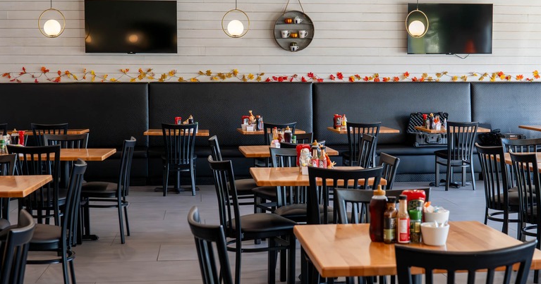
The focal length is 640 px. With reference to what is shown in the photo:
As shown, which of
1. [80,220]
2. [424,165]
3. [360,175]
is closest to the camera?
[360,175]

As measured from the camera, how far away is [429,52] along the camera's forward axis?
9.80 meters

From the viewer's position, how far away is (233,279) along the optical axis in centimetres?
456

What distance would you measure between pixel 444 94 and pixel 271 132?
3279 millimetres

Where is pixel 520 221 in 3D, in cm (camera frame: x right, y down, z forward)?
(182, 58, 466)

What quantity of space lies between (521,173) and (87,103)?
21.4 feet

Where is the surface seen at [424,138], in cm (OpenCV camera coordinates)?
(225, -5, 930)

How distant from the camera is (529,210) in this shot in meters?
4.75

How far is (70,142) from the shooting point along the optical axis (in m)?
7.93

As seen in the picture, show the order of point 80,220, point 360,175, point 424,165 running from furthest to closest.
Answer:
1. point 424,165
2. point 80,220
3. point 360,175

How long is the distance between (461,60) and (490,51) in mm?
451

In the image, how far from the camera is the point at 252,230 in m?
3.94

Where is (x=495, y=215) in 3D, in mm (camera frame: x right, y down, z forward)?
(2348, 773, 6664)

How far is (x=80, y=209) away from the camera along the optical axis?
17.8ft

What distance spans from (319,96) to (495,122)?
2.78 meters

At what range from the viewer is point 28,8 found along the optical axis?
932cm

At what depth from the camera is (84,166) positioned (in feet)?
13.4

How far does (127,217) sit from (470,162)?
4.73m

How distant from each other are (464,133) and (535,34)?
275 cm

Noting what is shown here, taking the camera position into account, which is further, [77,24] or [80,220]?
[77,24]

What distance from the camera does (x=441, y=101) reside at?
980 centimetres

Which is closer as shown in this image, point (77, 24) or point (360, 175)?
point (360, 175)
